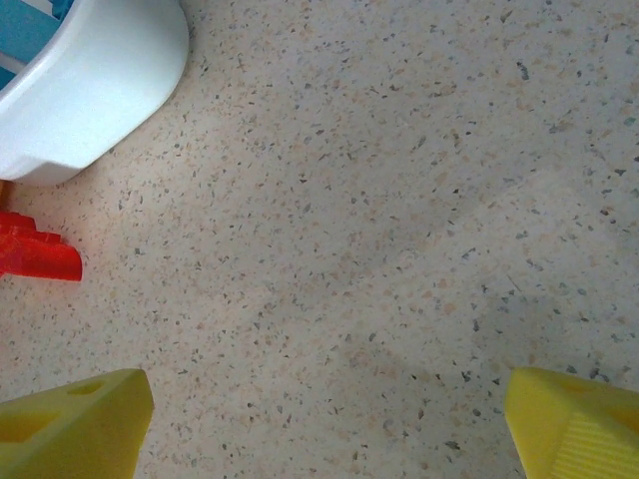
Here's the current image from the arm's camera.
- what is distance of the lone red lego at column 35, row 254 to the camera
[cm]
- Close to 19.9 centimeters.
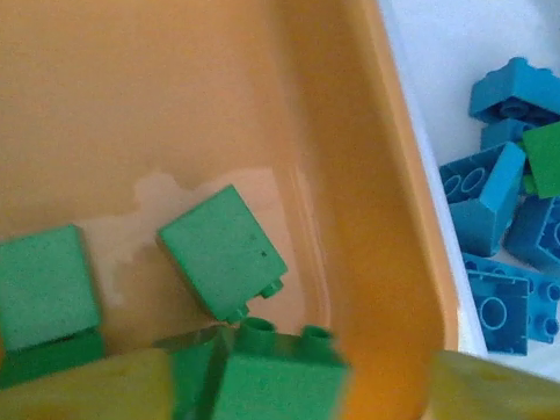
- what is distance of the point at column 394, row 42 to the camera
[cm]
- Close to 15.4 centimeters.
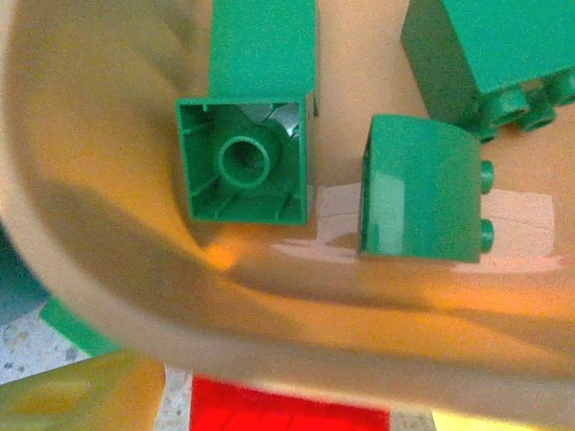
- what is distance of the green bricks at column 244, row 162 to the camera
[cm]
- Close to 10.4 centimeters.
